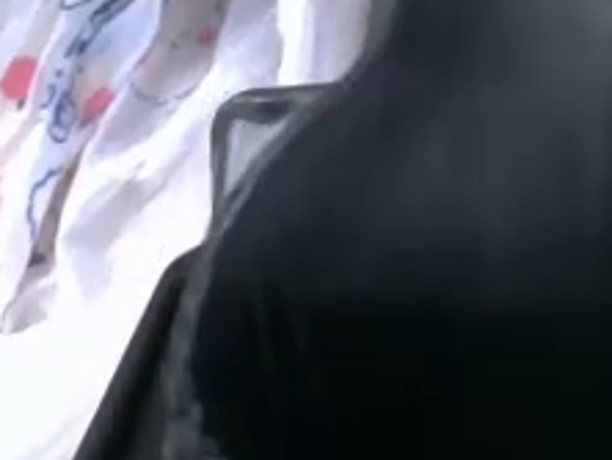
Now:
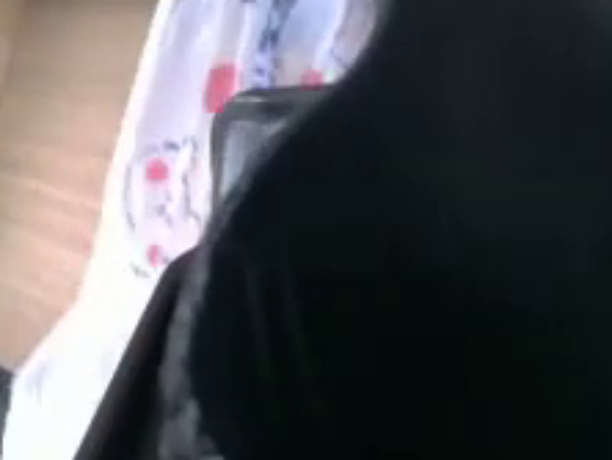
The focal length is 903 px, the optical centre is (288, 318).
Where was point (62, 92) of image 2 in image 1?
out of view
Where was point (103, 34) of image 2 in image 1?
out of view
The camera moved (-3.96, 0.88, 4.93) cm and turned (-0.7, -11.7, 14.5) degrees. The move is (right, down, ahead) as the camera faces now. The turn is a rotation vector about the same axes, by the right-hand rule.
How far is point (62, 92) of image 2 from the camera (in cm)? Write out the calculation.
Same point in image 1: out of view, so can't triangulate
Depth by eye ~ 65.6 cm
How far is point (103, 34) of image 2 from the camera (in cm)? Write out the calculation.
Same point in image 1: out of view, so can't triangulate
Depth by eye ~ 63.8 cm
